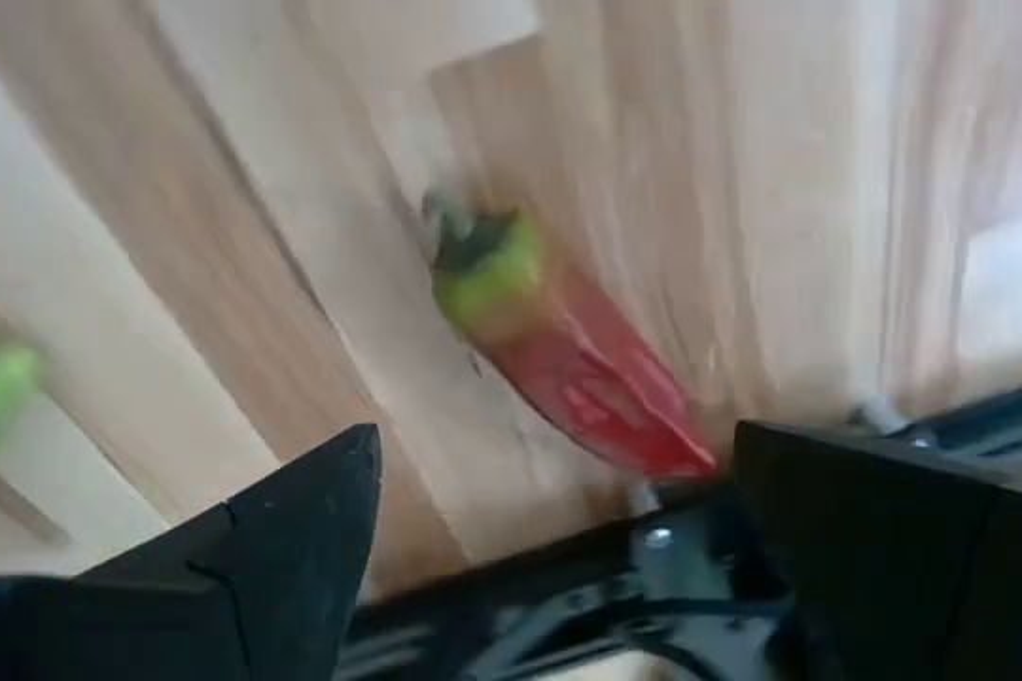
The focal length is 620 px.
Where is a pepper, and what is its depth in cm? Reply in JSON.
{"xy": [540, 320], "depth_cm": 17.1}
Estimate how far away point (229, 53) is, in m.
0.15
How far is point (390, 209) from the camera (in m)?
0.18
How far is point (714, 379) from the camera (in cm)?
24.3
